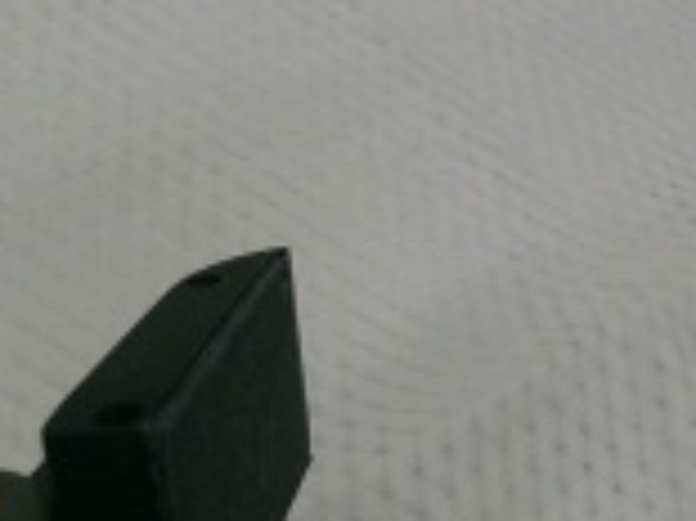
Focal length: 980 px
<question>Depth estimate for the spot at pixel [514, 262], please.</question>
<answer>Close to 8.4 in.</answer>
<question>Compute the depth of the spot at pixel [321, 83] in camera coordinates.</question>
<answer>Maybe 9.2 in.</answer>
<question>At what distance from the camera does the spot at pixel [316, 375] appear?</question>
<answer>It's 7.6 in away.</answer>
